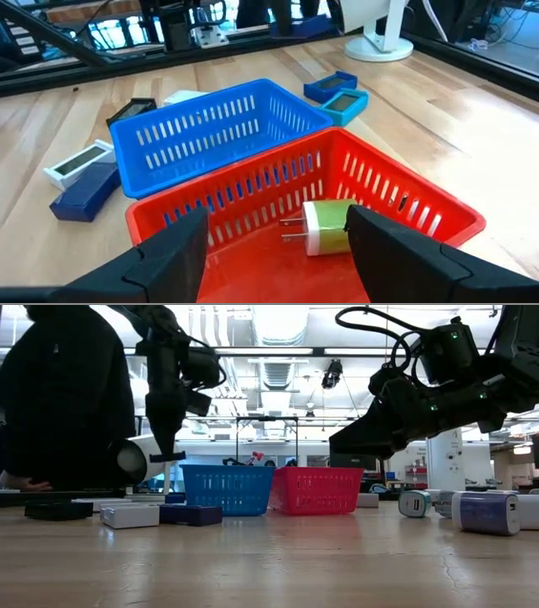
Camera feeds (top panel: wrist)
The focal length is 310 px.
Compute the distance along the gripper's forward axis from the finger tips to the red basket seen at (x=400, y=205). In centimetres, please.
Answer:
The red basket seen at (x=400, y=205): 7.5 cm.
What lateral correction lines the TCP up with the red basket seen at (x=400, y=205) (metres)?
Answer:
Something like 0.077 m right.
